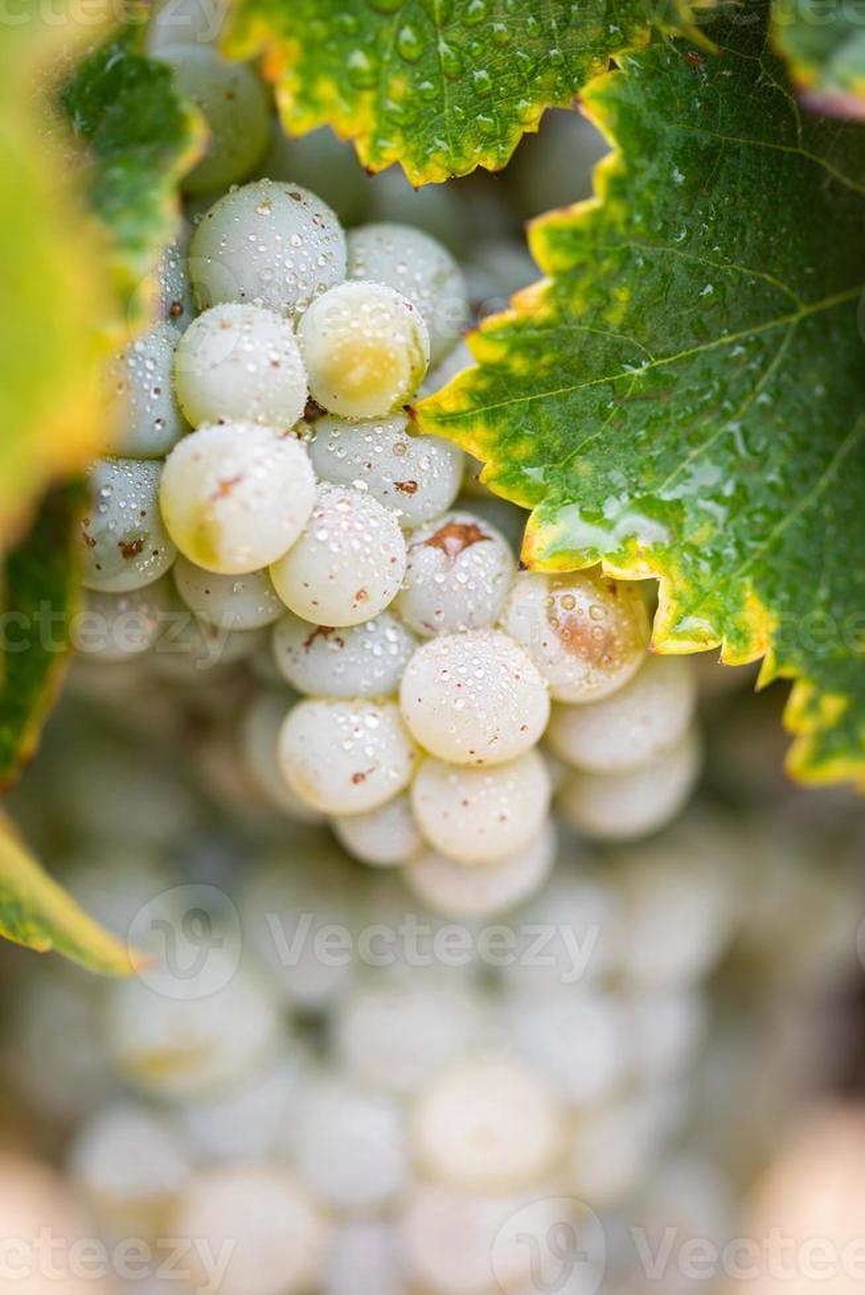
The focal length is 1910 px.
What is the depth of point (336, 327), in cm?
15.3
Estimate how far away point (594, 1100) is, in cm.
19.9
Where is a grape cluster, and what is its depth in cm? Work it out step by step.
Pixel: (368, 560)
Edges: (172, 254), (548, 867)
Size in the image = sqrt((548 - 172)^2 + (867 - 254)^2) = 719 px
True size: about 6.1 cm
Depth = focal length * true size / size in the image = 1910 * 6.1 / 719 = 16.2 cm
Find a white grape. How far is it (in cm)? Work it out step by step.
Pixel: (189, 1026)
Edges: (107, 1048), (273, 1002)
Size in the image = sqrt((273 - 107)^2 + (1048 - 1002)^2) = 172 px
True size: about 1.7 cm
Depth = focal length * true size / size in the image = 1910 * 1.7 / 172 = 18.9 cm
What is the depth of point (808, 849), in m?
0.21
